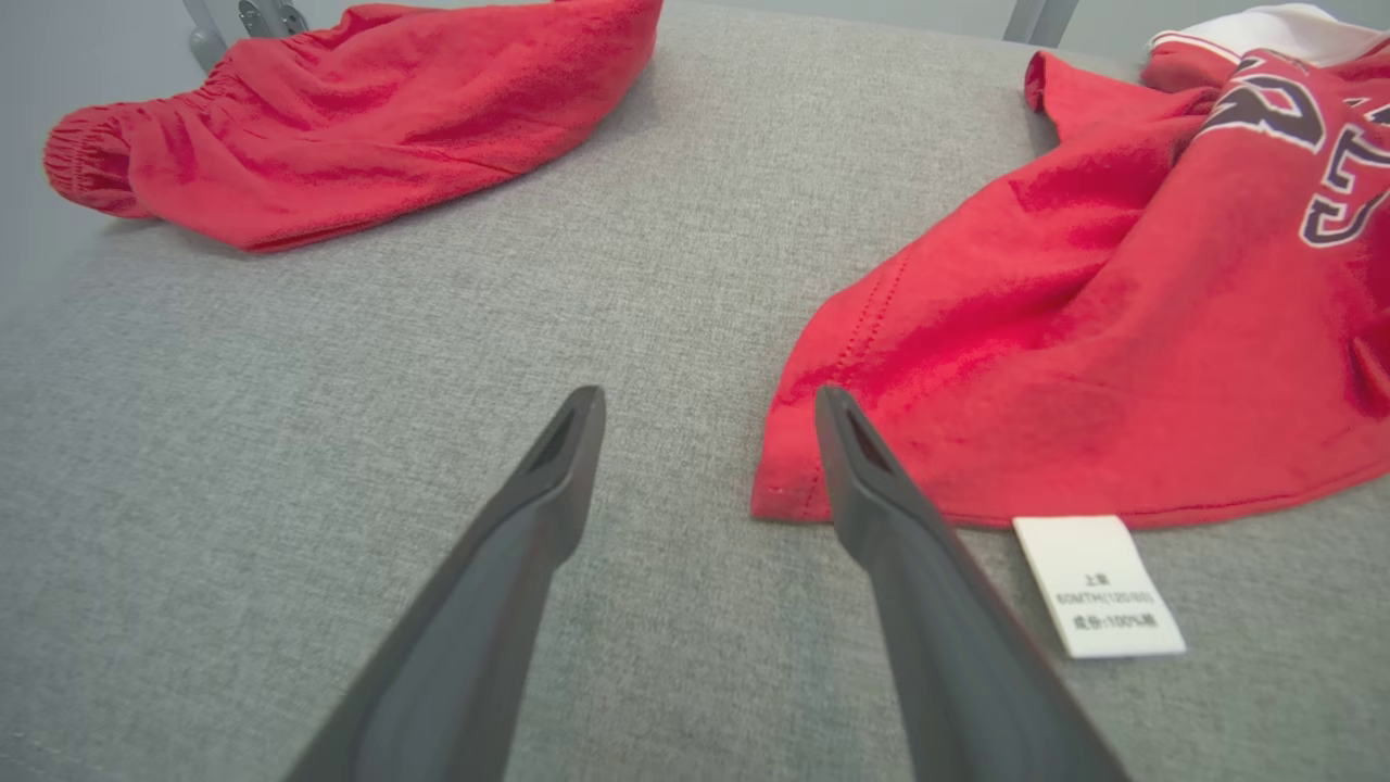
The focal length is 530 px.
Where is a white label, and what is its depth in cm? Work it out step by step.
Position in the image: (1097, 588)
Edges: (1069, 517), (1130, 657)
Size in pixels = √((1130 - 1069)² + (657 - 517)²) = 153 px
Actual size ≈ 3.2 cm
Distance from the camera = focal length × actual size / size in pixels = 530 × 3.2 / 153 = 11.1 cm
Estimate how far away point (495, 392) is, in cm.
15.1
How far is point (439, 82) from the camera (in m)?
0.19
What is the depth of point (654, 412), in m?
0.15
